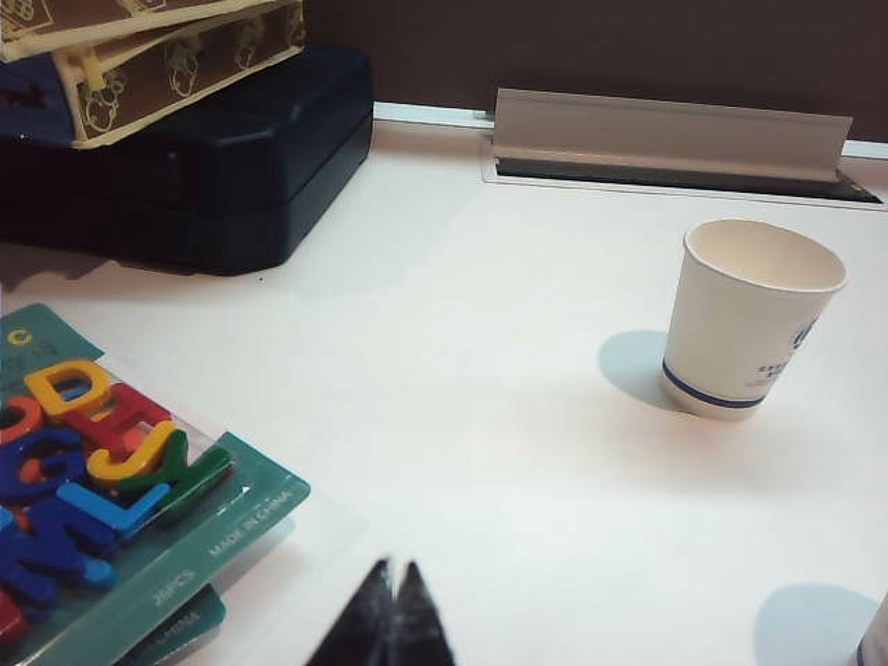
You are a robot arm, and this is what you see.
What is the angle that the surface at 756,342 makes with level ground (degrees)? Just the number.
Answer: 83
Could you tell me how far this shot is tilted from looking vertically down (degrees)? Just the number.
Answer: 55
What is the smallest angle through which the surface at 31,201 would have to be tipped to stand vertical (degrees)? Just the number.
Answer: 5
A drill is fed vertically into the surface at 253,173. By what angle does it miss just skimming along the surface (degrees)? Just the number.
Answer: 2
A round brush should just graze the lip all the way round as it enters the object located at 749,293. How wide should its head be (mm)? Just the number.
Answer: 67
